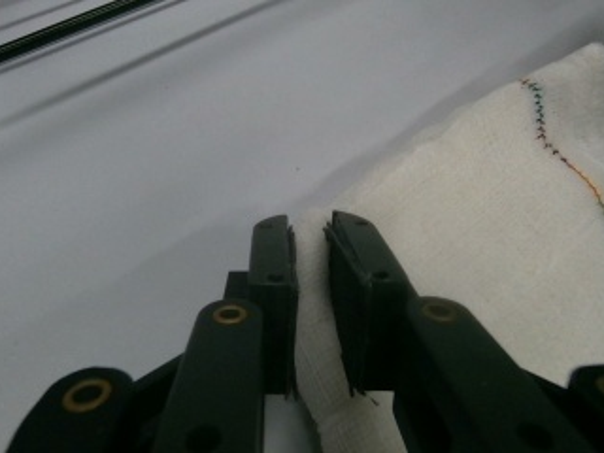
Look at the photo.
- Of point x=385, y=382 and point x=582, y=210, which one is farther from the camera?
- point x=582, y=210
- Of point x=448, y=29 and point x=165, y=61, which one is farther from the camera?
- point x=448, y=29
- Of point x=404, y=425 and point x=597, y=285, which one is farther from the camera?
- point x=597, y=285
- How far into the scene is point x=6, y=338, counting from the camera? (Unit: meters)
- ~0.096 m
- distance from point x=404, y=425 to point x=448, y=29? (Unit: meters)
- ~0.164 m
